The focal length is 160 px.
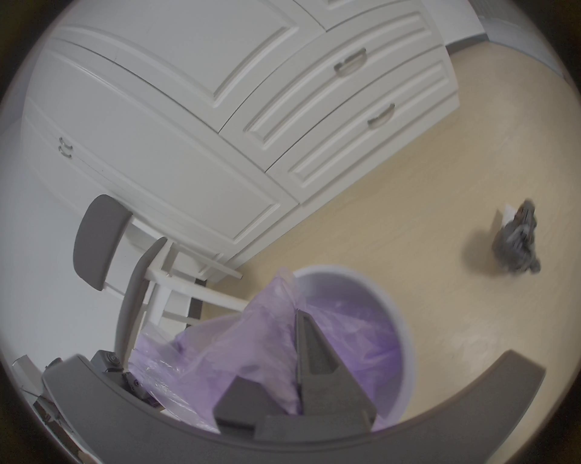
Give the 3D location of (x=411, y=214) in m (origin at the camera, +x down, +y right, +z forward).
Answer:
(-0.048, 0.321, 0.352)

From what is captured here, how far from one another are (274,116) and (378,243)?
0.442 m

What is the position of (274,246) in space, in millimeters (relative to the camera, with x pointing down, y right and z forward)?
(62, -71, 714)

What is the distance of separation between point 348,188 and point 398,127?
0.282 metres

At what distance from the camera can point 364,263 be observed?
38.9cm

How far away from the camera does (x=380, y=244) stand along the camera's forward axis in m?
0.382

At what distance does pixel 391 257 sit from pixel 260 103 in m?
0.513

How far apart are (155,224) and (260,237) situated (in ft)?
1.569

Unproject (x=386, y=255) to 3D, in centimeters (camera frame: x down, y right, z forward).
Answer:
(5.7, 24.3, 35.6)

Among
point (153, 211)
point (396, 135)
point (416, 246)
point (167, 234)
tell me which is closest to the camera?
point (416, 246)

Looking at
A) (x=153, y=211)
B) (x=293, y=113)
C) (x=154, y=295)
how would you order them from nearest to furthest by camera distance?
(x=154, y=295) → (x=293, y=113) → (x=153, y=211)

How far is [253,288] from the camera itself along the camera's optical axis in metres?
0.673

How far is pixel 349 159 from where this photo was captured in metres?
0.471

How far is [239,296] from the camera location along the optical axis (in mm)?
711

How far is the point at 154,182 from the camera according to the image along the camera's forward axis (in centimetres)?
42.4

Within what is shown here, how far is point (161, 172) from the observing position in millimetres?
406

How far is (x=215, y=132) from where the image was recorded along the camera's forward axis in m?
0.365

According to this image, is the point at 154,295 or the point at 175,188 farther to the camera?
the point at 175,188

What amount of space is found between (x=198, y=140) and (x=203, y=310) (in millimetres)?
1042

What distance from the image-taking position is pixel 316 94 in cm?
32.5

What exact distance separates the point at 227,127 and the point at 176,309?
1.089 m

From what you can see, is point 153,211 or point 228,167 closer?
point 228,167
